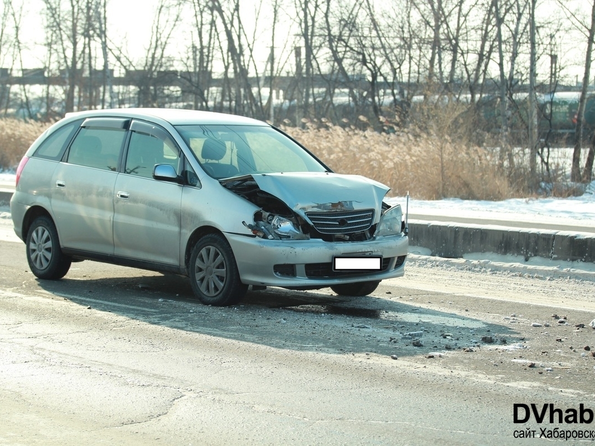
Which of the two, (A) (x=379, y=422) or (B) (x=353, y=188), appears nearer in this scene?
(A) (x=379, y=422)

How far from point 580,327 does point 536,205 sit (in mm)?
11916

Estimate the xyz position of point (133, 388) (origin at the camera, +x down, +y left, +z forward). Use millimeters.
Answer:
(1001, 992, 5061)

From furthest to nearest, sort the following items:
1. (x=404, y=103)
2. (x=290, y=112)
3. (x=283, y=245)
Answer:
(x=290, y=112)
(x=404, y=103)
(x=283, y=245)

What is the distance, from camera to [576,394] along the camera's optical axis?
4.97 metres

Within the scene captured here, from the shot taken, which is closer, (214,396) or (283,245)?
(214,396)

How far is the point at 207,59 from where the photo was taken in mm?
42399

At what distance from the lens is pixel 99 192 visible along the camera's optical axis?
8.36 metres

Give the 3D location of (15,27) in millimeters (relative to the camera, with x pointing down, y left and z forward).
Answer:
(-12325, 17794, 52720)

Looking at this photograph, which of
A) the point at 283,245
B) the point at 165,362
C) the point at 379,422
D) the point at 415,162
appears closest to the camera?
the point at 379,422

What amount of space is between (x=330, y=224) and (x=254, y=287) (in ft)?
5.48

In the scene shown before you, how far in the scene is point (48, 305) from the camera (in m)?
7.60

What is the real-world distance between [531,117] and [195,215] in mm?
17684

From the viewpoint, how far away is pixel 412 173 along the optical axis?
20.2 metres

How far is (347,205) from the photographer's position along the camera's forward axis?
24.3 feet

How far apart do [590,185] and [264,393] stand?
18109mm

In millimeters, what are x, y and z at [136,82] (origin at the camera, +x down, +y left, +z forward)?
(-7377, 8477, 43986)

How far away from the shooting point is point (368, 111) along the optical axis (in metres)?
35.4

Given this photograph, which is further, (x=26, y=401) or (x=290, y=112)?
(x=290, y=112)

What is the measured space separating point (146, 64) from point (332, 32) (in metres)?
14.6

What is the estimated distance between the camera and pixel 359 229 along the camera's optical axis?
295 inches

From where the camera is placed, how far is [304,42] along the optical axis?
3666 centimetres

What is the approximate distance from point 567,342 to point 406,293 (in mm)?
2384
